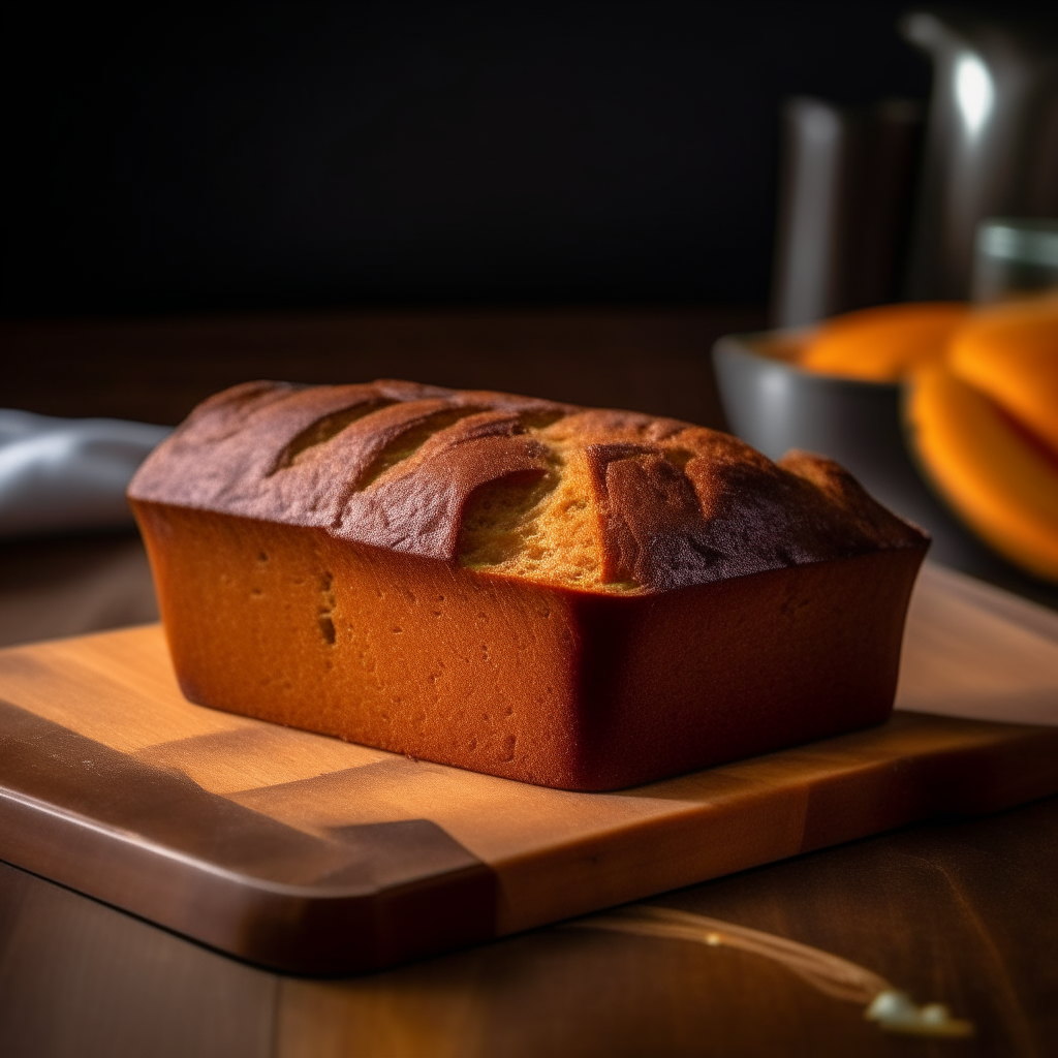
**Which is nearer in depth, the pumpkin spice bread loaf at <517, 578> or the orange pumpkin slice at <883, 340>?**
pumpkin spice bread loaf

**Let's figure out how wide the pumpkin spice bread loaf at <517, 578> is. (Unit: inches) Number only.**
3.9

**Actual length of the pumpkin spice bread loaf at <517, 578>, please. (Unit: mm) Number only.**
198

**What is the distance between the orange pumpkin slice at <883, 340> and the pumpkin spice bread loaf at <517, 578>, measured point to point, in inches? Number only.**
11.9

